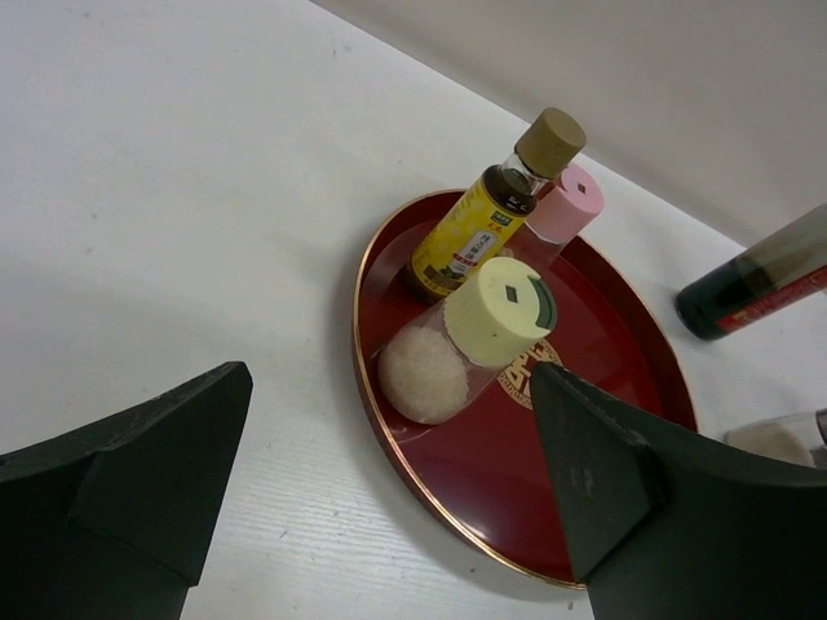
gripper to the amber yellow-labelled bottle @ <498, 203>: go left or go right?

Right

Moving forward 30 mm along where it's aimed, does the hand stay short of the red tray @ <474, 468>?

Yes

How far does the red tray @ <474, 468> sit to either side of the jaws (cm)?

Right: 4.9 cm

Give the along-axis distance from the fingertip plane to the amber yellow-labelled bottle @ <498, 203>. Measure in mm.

148 mm

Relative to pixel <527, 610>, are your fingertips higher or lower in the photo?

Higher

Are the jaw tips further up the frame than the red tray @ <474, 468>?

Yes

